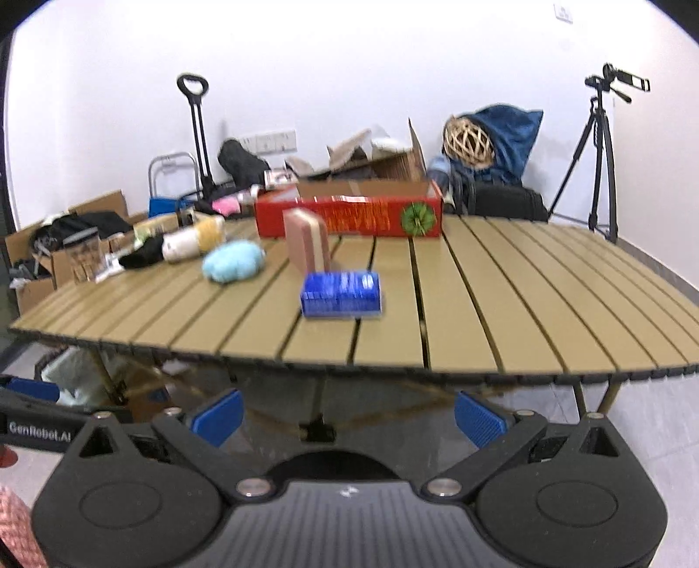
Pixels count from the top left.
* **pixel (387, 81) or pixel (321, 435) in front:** Pixel (321, 435)
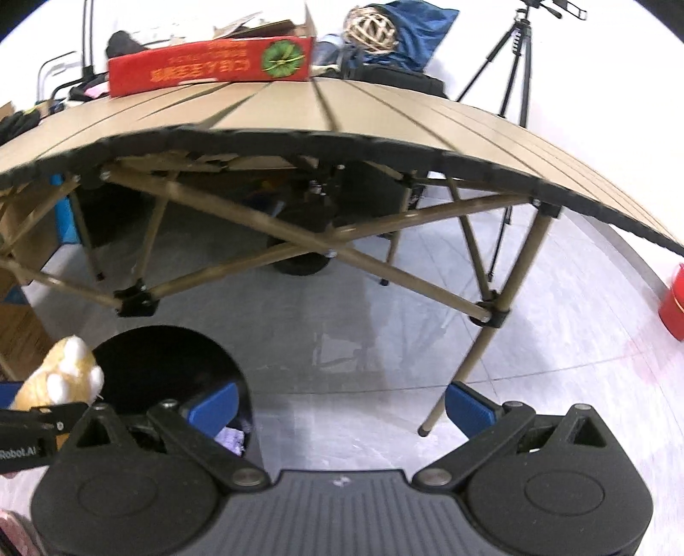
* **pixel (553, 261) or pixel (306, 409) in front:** Pixel (306, 409)
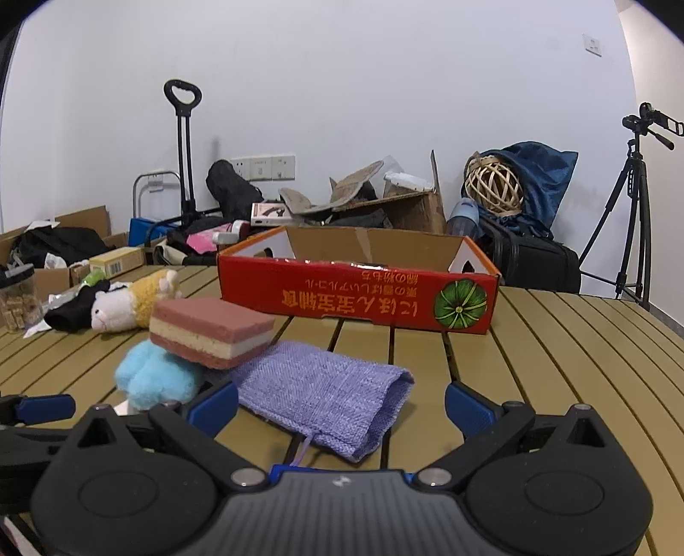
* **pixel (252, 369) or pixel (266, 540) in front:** Pixel (266, 540)
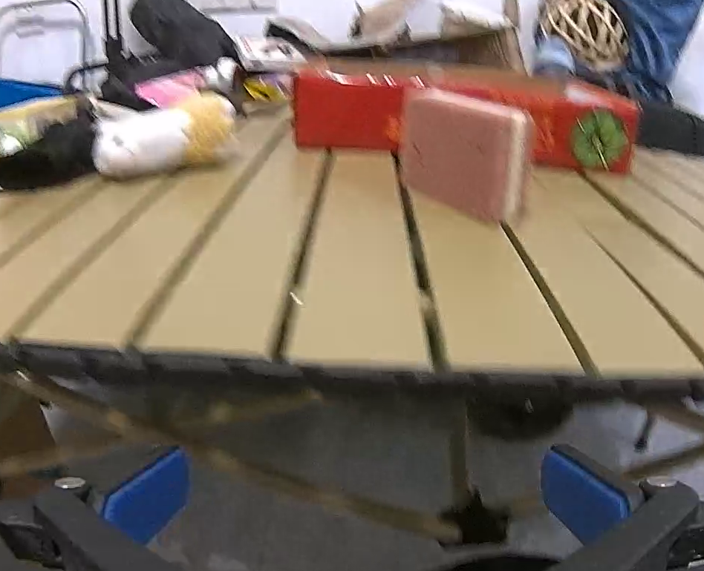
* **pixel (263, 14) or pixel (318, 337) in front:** Pixel (318, 337)
